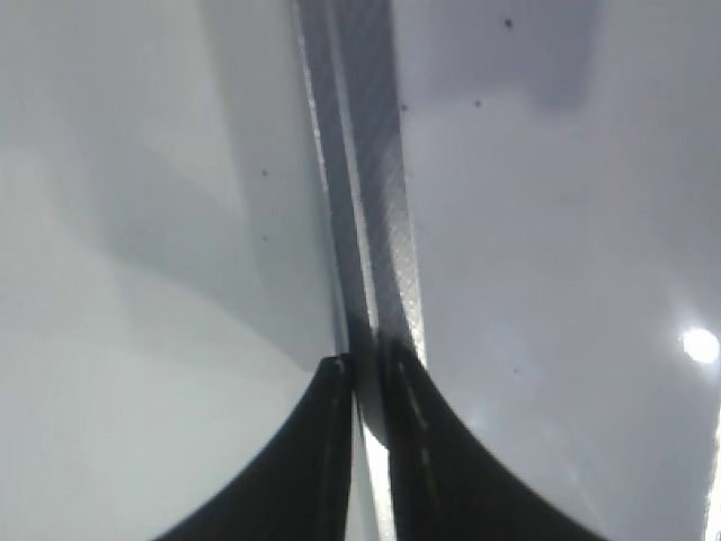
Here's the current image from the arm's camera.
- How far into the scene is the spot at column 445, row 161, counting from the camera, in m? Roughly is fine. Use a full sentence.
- From the viewpoint of this photo, the spot at column 445, row 161 is 0.12 m away.
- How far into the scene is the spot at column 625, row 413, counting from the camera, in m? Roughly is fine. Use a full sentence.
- From the viewpoint of this photo, the spot at column 625, row 413 is 0.15 m away.
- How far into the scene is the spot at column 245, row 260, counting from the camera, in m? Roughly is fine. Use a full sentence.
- From the viewpoint of this photo, the spot at column 245, row 260 is 0.12 m away.
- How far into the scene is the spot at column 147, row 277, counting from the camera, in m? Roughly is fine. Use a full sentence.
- From the viewpoint of this photo, the spot at column 147, row 277 is 0.12 m away.
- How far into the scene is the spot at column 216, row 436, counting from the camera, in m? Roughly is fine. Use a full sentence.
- From the viewpoint of this photo, the spot at column 216, row 436 is 0.14 m away.
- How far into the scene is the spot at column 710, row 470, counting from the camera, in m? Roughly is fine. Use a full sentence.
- From the viewpoint of this photo, the spot at column 710, row 470 is 0.17 m away.
